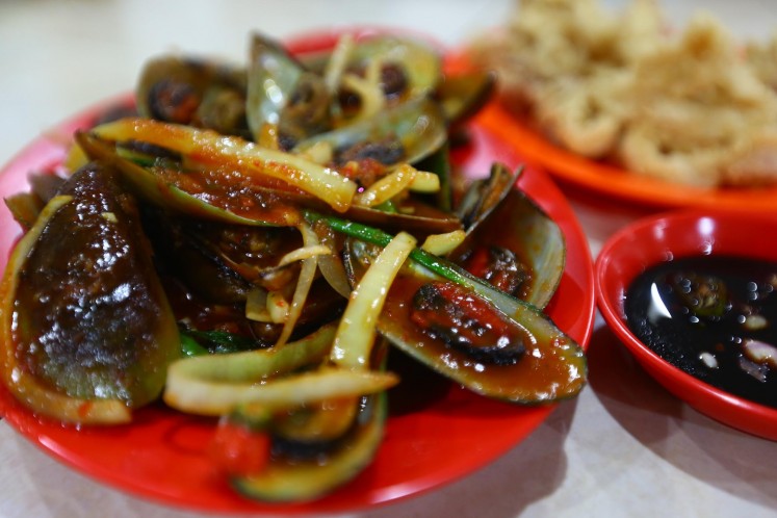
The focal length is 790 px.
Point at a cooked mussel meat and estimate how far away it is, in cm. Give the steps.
Position in the image: (467, 324)
Opposite edges: (414, 294), (523, 354)
Size in pixels = √((523 - 414)² + (354 - 294)²) = 124 px
True size ≈ 3.2 cm
Distance from the camera = focal length · true size / size in pixels = 790 · 3.2 / 124 = 20.4 cm
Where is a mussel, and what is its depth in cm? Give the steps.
Position in the image: (486, 314)
Opposite edges: (348, 250), (584, 362)
Size in pixels = √((584 - 348)² + (362 - 250)²) = 261 px
True size ≈ 6.7 cm
Distance from the camera = focal length · true size / size in pixels = 790 · 6.7 / 261 = 20.3 cm
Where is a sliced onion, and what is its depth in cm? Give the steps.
Position in the image: (235, 156)
Opposite edges: (92, 129), (354, 189)
Size in pixels = √((354 - 92)² + (189 - 129)²) = 269 px
True size ≈ 8.0 cm
Distance from the camera = focal length · true size / size in pixels = 790 · 8.0 / 269 = 23.5 cm
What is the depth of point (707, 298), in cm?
24.3
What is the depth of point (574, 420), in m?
0.23
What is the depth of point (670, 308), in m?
0.24
